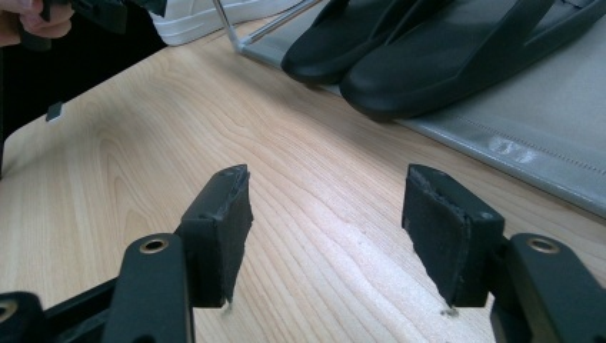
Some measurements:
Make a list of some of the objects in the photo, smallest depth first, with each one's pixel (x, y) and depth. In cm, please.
gray fabric shoe rack: [543, 127]; 21.3 cm
black flip-flop: [470, 46]; 24.0 cm
black flip-flop: [343, 32]; 31.0 cm

